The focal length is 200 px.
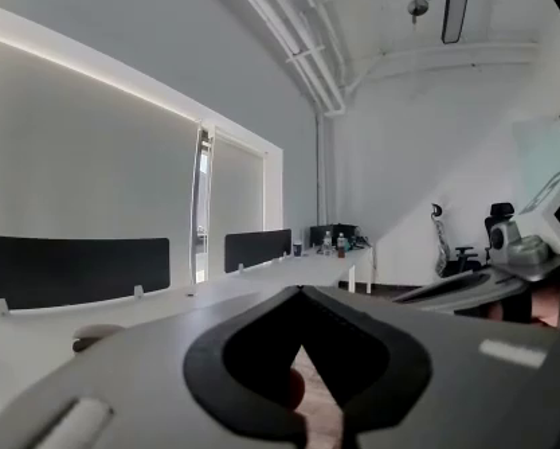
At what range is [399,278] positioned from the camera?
8.502ft

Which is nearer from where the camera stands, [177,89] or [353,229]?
[177,89]

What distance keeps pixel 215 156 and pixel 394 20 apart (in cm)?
277.4

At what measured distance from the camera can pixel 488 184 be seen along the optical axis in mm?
1871

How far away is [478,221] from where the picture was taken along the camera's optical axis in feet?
6.515

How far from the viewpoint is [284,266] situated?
4.840 feet

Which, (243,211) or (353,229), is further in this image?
(353,229)

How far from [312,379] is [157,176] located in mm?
1688

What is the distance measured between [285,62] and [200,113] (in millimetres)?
1395

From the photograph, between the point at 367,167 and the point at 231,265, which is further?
the point at 367,167

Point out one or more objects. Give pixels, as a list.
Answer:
- case [98, 336]

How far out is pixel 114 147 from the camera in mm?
807

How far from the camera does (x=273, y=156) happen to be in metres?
1.889

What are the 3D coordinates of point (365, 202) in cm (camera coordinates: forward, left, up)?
(277.4, -125.1, 30.3)

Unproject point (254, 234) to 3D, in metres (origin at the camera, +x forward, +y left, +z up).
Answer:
(1.415, 0.177, -0.071)

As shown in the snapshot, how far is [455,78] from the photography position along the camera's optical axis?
186.9 centimetres

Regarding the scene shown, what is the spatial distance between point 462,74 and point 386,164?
1.963 m

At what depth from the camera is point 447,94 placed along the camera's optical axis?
1.986 m
